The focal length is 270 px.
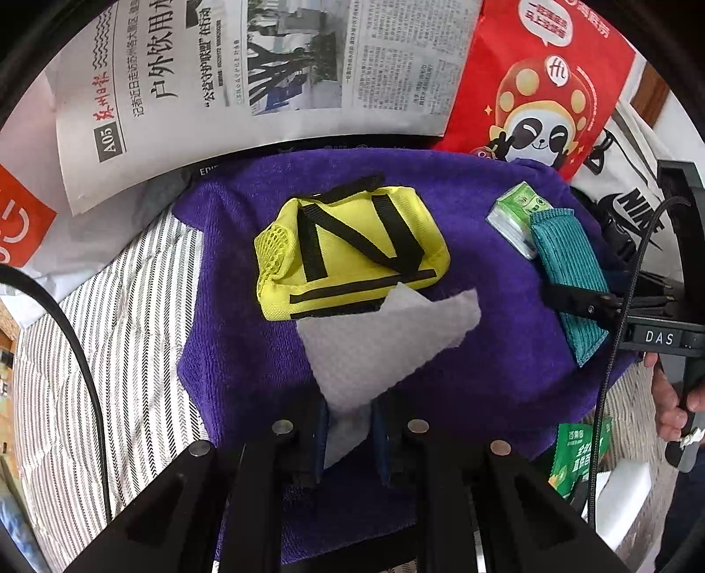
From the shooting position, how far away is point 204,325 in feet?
0.329

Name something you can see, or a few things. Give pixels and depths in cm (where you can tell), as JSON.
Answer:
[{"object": "white tissue", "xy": [388, 339], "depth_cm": 10.2}, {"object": "yellow pouch", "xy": [352, 251], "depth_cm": 13.8}, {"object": "purple towel", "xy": [247, 334], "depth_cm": 11.5}, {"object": "striped bed", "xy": [115, 318]}]

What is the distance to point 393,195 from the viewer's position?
154 millimetres

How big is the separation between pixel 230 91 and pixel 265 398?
168 mm

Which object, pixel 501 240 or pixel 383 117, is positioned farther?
pixel 501 240

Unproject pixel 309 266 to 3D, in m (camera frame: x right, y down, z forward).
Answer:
(-0.019, -0.020, 0.133)

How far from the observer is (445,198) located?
0.198 meters

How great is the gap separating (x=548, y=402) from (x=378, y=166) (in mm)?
193

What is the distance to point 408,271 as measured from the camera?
13.4 cm

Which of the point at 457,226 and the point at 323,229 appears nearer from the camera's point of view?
the point at 323,229

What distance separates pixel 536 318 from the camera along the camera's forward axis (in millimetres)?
160

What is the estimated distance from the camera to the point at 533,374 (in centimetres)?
13.9

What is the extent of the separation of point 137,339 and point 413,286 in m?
0.166

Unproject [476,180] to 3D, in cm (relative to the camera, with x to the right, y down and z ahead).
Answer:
(11.2, -10.9, 19.9)

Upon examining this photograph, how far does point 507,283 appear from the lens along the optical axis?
0.170 m

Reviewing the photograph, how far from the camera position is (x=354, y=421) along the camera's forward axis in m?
0.103

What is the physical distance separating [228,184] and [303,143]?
0.059 meters
